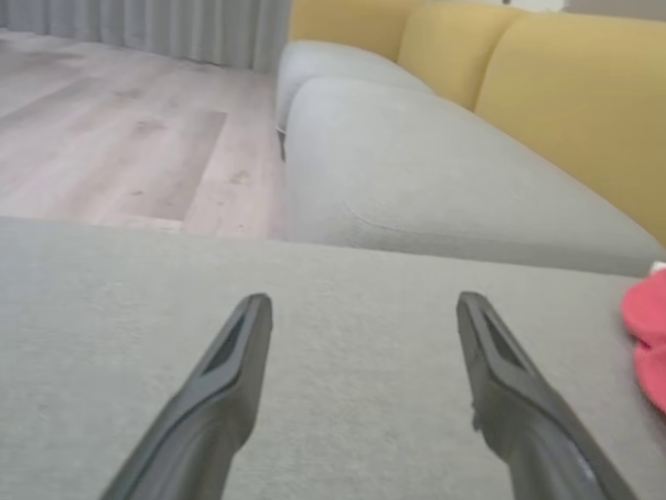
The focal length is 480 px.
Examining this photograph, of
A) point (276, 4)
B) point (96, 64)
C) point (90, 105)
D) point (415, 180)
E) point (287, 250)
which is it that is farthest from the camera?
point (276, 4)

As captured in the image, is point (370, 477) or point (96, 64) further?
point (96, 64)

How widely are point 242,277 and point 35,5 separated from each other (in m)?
3.65

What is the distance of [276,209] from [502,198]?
31.64 inches

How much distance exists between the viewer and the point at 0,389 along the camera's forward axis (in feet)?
0.76

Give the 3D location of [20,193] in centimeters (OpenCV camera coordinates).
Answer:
(-77.1, -14.0, 121.4)

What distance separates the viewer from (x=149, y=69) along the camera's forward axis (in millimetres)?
2805

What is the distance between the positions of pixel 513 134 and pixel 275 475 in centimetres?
132.2

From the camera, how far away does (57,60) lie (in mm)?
2572

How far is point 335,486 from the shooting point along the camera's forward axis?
0.684ft

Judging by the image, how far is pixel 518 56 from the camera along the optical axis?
1.37 meters

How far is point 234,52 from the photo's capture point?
131.63 inches

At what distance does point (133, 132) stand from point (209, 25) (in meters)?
1.83

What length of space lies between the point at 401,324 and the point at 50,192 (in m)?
1.22

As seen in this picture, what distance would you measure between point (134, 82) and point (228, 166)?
1166 mm

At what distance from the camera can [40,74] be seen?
2254 millimetres

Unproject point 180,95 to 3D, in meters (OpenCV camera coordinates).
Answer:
(-0.732, -0.742, 2.364)

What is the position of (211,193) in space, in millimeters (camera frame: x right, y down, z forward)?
(-352, -165, 1418)

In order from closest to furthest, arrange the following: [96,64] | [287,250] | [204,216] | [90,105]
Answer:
[287,250]
[204,216]
[90,105]
[96,64]

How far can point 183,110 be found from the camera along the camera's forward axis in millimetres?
2154

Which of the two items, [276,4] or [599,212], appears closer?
[599,212]

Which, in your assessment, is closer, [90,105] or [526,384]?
[526,384]

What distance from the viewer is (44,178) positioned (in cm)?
131.7
